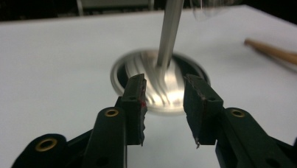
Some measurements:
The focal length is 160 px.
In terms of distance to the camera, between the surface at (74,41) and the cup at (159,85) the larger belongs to the surface at (74,41).
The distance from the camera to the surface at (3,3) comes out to one hundred twenty-seven centimetres.
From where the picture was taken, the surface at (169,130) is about seventeen centimetres away.
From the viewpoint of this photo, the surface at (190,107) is nine centimetres away.
